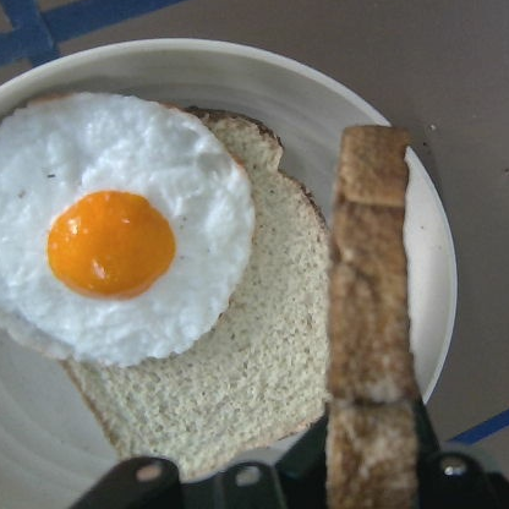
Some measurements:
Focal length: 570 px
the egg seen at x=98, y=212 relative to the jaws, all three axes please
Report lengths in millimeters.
left: 80 millimeters / up: 59 millimeters / forward: 13 millimeters

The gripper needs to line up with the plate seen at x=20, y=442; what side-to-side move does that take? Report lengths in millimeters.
left: 125 millimeters

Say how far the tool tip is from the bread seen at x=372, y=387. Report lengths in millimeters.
50 millimeters

